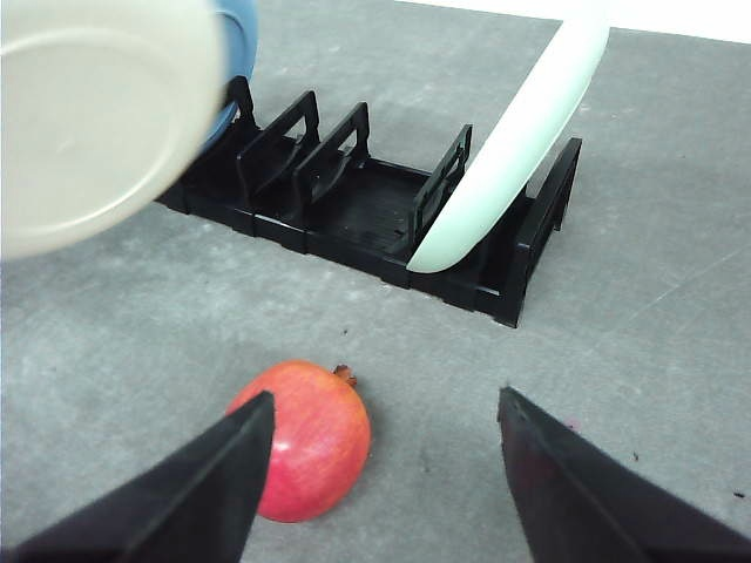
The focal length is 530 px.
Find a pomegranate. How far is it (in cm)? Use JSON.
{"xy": [311, 440], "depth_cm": 25.2}
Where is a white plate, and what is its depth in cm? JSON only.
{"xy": [94, 116], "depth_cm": 26.8}
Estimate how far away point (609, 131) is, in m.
0.496
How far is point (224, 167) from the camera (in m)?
0.486
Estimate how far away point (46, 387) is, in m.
0.359
